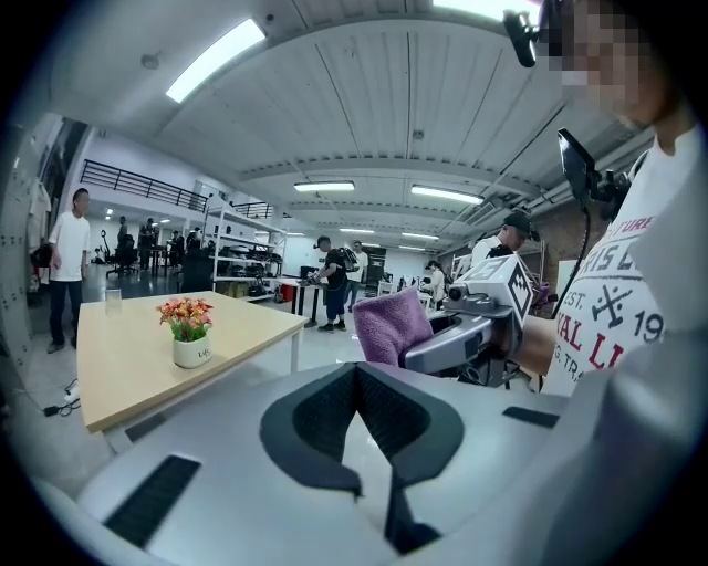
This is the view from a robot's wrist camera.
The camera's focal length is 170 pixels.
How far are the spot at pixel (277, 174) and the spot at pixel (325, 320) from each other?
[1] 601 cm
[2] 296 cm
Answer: 2
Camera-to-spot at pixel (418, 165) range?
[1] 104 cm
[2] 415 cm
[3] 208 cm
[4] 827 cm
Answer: 3
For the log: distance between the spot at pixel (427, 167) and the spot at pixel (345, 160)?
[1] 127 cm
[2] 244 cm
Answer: 1
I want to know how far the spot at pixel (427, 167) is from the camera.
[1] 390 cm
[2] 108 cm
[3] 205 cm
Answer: 3
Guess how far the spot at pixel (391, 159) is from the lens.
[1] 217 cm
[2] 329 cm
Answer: 1
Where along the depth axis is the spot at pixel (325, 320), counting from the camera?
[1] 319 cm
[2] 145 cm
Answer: 1
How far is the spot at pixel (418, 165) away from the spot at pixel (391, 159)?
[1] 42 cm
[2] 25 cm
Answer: 1
